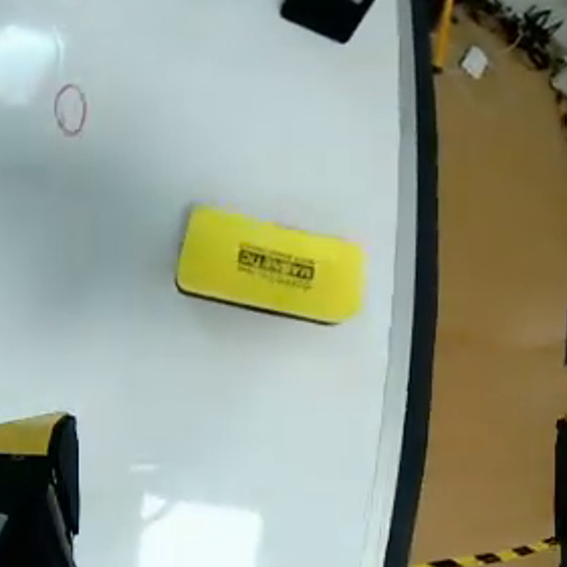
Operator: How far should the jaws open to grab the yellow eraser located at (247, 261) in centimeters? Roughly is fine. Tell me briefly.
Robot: Maybe 5 cm.
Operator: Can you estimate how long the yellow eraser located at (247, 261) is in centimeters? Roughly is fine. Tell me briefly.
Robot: About 11 cm.
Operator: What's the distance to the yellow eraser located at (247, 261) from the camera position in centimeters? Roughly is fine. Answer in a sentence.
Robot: Its depth is about 24 cm.
